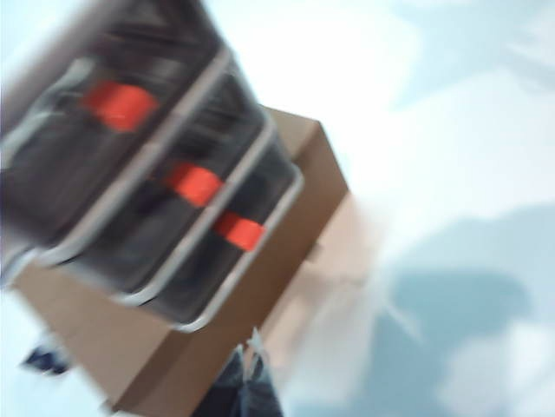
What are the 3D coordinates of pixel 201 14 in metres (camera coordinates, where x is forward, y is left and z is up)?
(0.171, 0.036, 0.084)

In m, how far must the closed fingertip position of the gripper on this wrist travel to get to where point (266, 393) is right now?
0.015

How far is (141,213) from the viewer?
18.8 cm

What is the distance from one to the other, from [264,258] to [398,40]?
0.298 m

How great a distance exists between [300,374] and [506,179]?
0.218 metres

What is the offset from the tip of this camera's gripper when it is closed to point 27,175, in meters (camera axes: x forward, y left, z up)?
(0.052, 0.087, 0.051)

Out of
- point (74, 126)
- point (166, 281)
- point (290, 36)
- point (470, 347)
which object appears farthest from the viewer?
point (290, 36)

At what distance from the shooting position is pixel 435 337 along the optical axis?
27.1cm

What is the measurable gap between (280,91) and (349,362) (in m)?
0.310

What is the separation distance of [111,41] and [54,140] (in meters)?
0.044

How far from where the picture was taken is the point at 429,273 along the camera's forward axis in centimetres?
29.4

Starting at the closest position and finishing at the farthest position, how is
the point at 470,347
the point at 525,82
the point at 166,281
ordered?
the point at 166,281 < the point at 470,347 < the point at 525,82

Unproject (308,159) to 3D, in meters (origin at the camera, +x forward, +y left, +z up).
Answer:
(0.289, -0.017, 0.037)

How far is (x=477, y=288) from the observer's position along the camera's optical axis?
27.7 cm

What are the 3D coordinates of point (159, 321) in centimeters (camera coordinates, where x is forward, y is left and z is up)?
(24.8, 7.8, -7.0)

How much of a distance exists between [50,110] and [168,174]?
60mm

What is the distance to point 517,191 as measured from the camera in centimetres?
30.2

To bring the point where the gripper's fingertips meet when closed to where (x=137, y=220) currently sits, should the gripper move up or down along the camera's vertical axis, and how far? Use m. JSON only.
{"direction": "up", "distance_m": 0.033}

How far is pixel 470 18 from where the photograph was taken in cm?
41.1

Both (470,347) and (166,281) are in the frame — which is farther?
(470,347)

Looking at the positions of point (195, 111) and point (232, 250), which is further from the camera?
point (232, 250)

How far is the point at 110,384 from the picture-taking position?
0.238 metres

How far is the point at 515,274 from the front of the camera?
0.895 ft

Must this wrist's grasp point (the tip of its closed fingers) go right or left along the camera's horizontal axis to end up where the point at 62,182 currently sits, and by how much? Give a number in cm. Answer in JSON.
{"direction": "left", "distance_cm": 7.9}

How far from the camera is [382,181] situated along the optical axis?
0.350 meters

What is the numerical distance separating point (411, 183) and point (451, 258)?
2.95 inches
